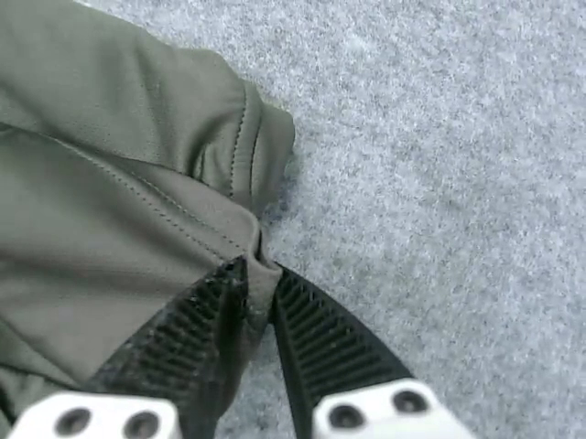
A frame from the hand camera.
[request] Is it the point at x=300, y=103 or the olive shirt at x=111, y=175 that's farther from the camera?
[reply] the point at x=300, y=103
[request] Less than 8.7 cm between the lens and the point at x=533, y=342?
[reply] no
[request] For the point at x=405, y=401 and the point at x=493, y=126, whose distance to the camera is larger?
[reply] the point at x=493, y=126
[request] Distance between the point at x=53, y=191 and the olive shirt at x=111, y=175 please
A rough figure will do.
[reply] 2 cm
